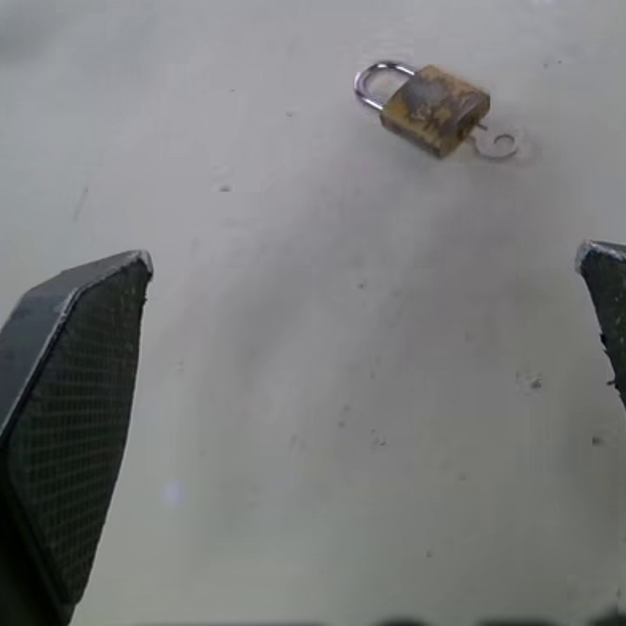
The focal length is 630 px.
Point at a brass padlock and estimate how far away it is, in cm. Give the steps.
Pixel: (435, 109)
Edge pixels: (398, 135), (437, 68)
Apparent size = √((437 - 398)² + (135 - 68)²) = 78 px
Physical size ≈ 2.1 cm
Depth = focal length · physical size / apparent size = 630 · 2.1 / 78 = 17.0 cm
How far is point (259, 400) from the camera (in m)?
0.13
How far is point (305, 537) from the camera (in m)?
0.11
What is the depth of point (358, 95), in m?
0.17
